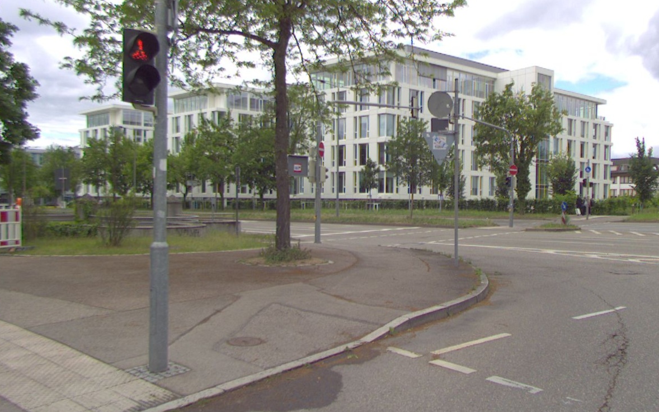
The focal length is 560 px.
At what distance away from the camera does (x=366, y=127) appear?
7224 centimetres

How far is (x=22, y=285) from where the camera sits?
8.80 meters

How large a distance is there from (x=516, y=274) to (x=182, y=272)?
706cm

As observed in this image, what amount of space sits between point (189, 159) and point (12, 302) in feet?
240

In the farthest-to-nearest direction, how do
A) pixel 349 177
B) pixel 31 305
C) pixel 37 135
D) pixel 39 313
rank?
pixel 349 177
pixel 37 135
pixel 31 305
pixel 39 313

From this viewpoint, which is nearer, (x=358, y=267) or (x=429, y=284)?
(x=429, y=284)

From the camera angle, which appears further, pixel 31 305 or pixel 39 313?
pixel 31 305

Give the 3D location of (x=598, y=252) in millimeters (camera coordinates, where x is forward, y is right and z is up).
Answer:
(16853, 8526, -1423)

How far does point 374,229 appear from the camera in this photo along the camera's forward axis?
1245 inches

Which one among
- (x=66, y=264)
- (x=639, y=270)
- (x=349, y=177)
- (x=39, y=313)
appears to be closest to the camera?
(x=39, y=313)

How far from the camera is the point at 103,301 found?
7.53m

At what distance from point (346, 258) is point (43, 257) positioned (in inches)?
263

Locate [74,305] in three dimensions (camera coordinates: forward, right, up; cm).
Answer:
(729, -318, -120)

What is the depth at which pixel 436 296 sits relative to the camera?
8195mm

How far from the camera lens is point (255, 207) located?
250 ft

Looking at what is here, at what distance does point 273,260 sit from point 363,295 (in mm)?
4200

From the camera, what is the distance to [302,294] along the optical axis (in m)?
8.15

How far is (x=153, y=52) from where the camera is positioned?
490 centimetres

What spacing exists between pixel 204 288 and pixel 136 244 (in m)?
7.52

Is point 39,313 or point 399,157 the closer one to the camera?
point 39,313

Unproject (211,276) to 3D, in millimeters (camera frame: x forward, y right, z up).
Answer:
(9772, -2012, -1163)

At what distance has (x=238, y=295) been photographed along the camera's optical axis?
8.15 meters

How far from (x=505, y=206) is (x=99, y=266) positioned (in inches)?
1843
